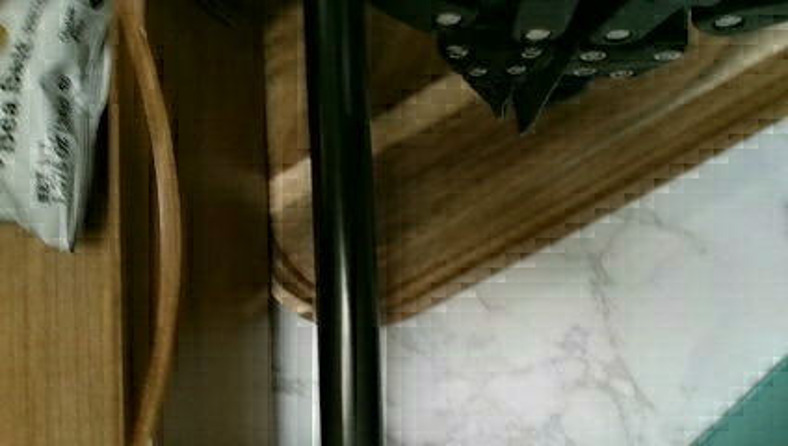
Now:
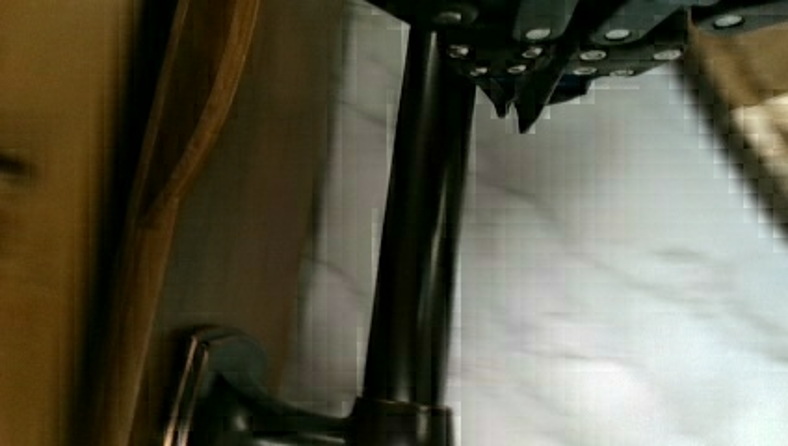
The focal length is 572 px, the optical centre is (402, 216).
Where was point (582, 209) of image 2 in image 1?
hidden
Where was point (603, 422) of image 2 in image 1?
out of view
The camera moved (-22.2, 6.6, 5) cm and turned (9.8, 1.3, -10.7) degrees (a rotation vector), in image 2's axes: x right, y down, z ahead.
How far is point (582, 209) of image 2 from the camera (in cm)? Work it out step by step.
Same point in image 1: hidden, so can't triangulate
Depth by eye ≈ 22.9 cm
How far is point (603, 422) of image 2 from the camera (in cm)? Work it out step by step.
Same point in image 1: out of view, so can't triangulate
Depth by eye ≈ 20.8 cm
